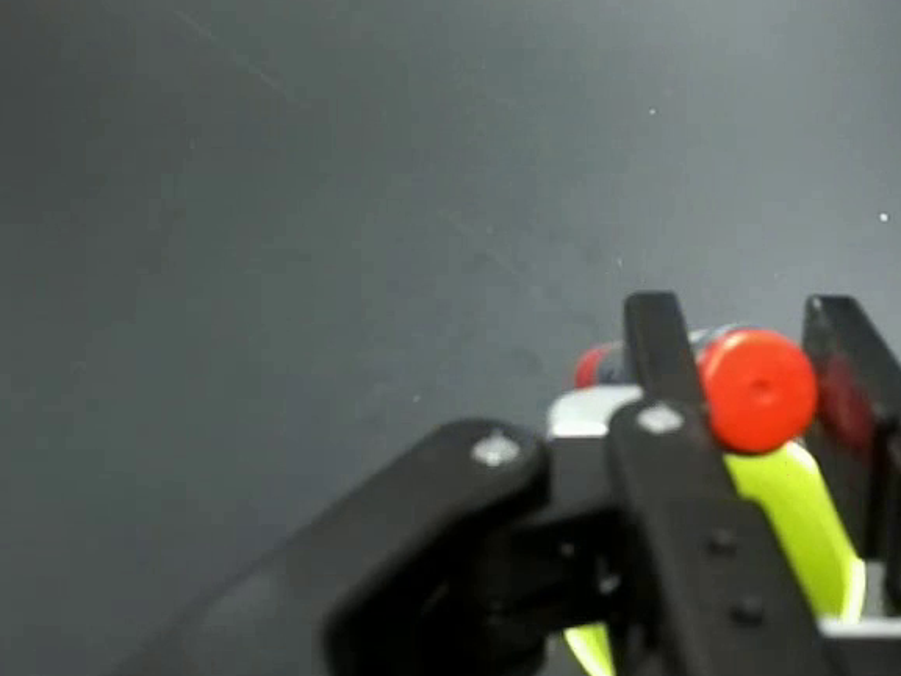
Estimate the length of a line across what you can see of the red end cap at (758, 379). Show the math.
Actual size ≈ 1.6 cm
Opposite edges: (747, 329), (774, 450)
Size in pixels = √((774 − 747)² + (450 − 329)²) = 124 px
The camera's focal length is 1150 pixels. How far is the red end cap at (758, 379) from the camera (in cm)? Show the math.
Depth = focal length × actual size ÷ size in pixels = 1150 × 1.6 ÷ 124 = 14.8 cm
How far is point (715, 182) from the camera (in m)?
0.51
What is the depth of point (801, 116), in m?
0.52
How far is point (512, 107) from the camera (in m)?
0.56
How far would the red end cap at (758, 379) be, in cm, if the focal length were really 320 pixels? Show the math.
Depth = focal length × actual size ÷ size in pixels = 320 × 1.6 ÷ 124 = 4.1 cm
